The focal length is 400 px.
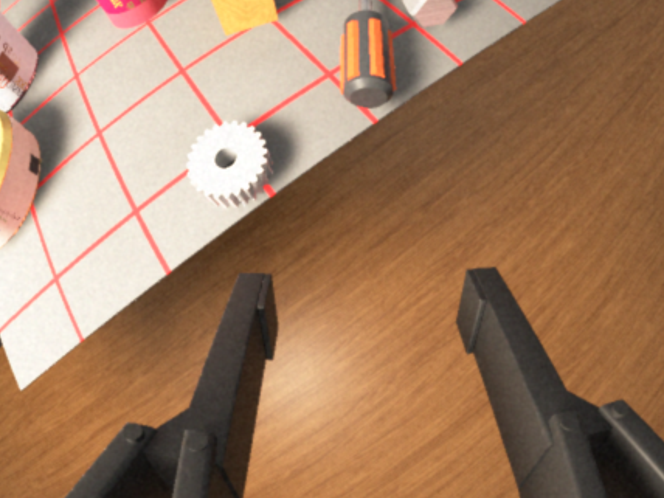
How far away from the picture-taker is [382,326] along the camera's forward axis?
923mm

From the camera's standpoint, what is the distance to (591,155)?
3.205 ft

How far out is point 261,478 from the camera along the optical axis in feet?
2.811

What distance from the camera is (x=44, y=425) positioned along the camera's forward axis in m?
0.908

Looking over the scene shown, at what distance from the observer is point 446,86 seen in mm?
1058

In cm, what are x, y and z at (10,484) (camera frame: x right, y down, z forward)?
(-104.3, 81.5, 86.2)

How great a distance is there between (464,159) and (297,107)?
911mm

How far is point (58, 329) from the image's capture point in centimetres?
16.9

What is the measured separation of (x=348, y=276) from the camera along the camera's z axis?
37.63 inches

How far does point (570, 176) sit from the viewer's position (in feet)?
3.179

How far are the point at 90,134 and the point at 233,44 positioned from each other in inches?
3.83

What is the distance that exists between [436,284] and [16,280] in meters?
0.873

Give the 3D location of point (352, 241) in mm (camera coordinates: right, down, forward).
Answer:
(51, -19, 975)

